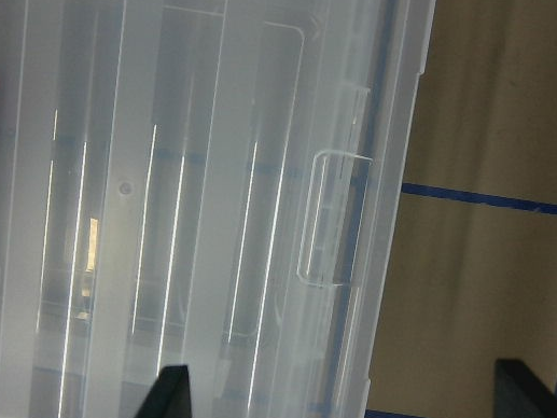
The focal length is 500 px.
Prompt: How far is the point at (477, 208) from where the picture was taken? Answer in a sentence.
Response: That's 0.479 meters.

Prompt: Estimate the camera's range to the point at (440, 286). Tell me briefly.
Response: Around 0.493 meters.

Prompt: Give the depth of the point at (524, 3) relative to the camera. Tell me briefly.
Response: 0.448 meters.

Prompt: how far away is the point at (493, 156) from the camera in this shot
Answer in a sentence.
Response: It's roughly 0.470 meters from the lens.

